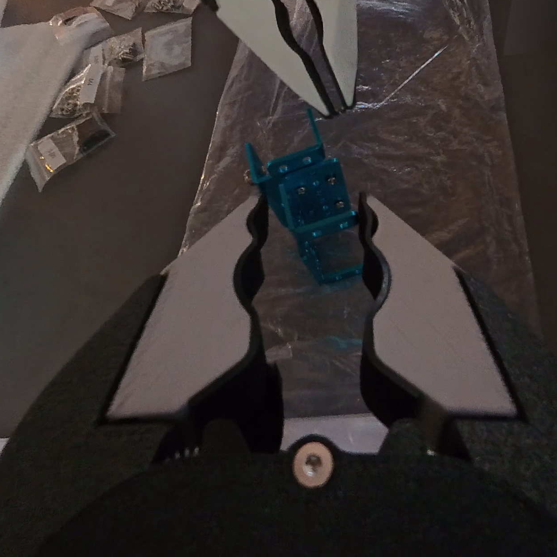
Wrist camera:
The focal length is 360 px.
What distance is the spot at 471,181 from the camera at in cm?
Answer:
17.0 cm
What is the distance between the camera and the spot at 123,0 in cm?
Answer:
30.7 cm
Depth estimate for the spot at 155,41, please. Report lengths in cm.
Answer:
27.3 cm
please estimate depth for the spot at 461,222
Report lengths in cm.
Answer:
16.6 cm
